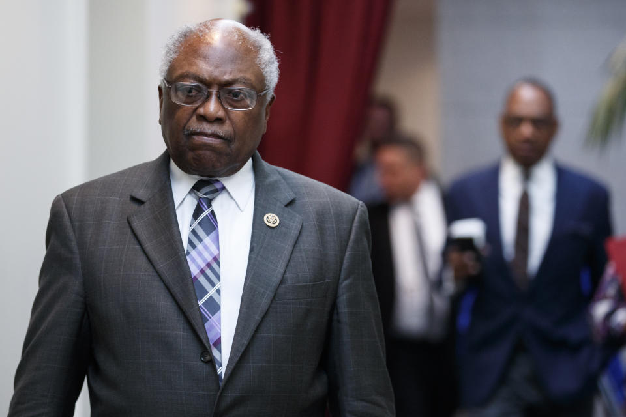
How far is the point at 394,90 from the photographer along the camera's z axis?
18953mm

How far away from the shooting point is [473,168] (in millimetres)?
15750

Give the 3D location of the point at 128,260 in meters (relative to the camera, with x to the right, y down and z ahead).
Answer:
(-0.41, 0.11, 4.47)

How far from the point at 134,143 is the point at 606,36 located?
29.4 feet

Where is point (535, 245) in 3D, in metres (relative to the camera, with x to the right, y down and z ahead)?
(0.95, 0.16, 8.66)

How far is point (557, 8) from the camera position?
607 inches

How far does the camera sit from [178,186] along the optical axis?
186 inches

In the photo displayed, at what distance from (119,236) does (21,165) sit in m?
1.28

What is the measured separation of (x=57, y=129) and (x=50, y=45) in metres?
0.28

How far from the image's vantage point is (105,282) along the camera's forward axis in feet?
14.5

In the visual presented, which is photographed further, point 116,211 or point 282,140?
point 282,140

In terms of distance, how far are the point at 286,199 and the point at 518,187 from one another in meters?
4.21

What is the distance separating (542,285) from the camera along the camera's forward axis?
8.49 m

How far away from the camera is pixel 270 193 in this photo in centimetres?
478

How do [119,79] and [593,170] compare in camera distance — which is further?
[593,170]

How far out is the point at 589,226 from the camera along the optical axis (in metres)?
8.62

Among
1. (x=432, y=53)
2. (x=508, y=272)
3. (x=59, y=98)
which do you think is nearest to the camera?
(x=59, y=98)

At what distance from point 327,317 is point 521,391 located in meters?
3.87

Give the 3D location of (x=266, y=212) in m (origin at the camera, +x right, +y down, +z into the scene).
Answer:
(-0.11, 0.01, 4.70)

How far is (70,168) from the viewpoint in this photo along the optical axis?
21.2 feet

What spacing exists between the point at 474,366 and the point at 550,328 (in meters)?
0.38

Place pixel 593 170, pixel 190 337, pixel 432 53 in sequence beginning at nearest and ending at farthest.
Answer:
1. pixel 190 337
2. pixel 593 170
3. pixel 432 53

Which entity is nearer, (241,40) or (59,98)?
(241,40)
